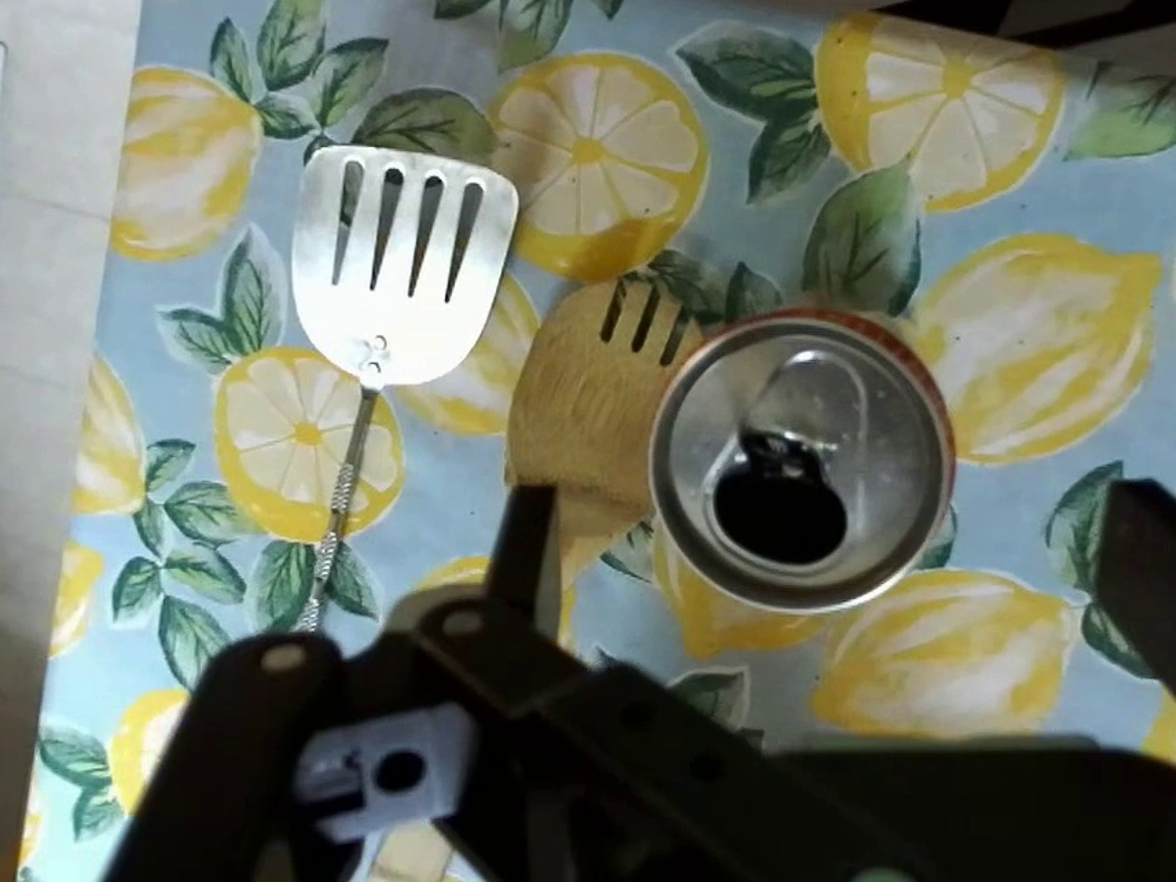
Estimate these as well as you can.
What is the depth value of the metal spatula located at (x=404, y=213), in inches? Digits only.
13.0
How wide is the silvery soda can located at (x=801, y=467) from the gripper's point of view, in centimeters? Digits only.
5.5
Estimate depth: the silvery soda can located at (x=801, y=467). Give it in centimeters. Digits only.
18.4
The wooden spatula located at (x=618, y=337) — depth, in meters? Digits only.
0.337
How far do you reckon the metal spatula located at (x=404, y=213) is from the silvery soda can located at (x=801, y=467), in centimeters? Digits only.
19.6
